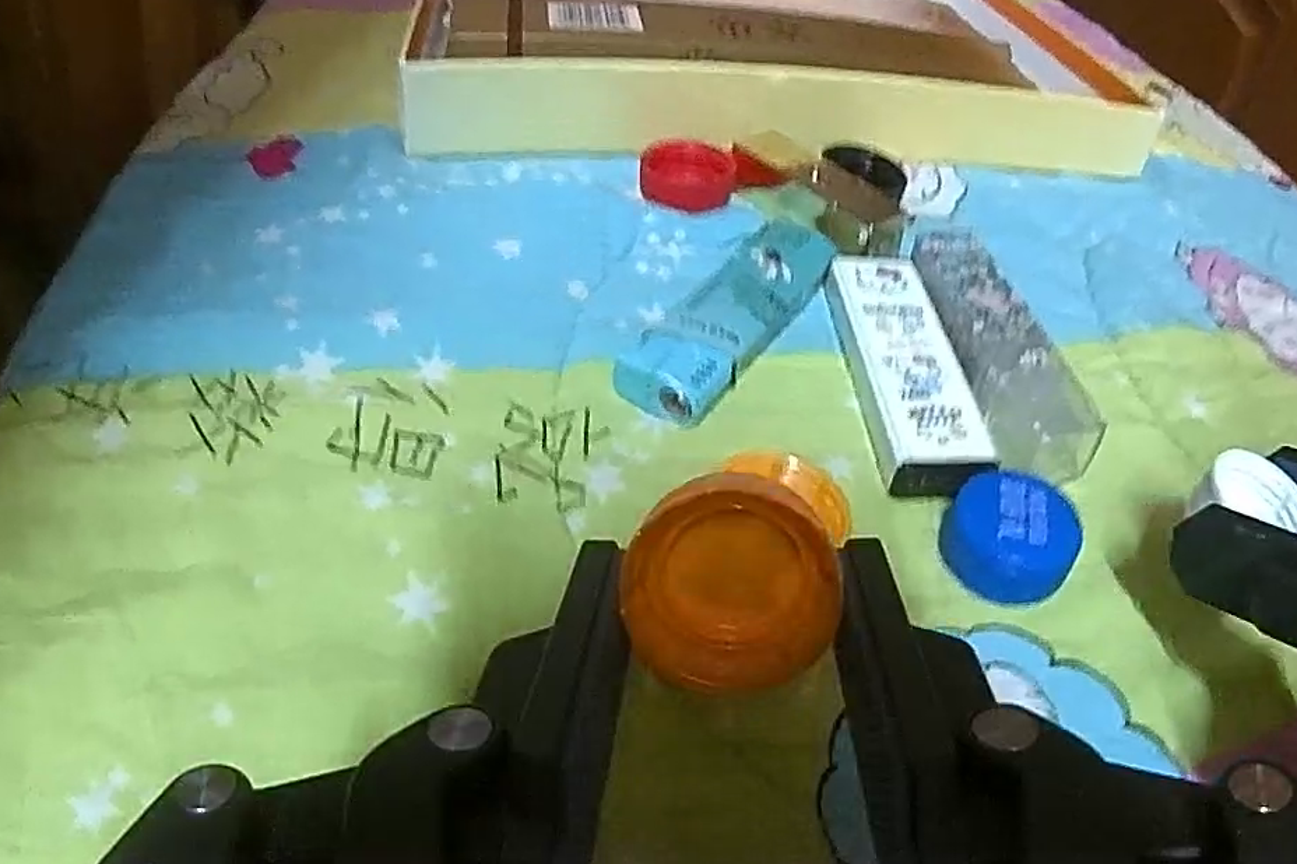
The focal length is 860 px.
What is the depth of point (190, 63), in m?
0.29
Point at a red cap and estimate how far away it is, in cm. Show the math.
Pixel: (686, 176)
Endpoints: (640, 176), (735, 176)
Size in pixels = 735 - 640 = 95 px
Real size ≈ 2.9 cm
Distance = focal length · real size / size in pixels = 860 · 2.9 / 95 = 26.3 cm
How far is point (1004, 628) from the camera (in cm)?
16.0
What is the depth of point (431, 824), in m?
0.06
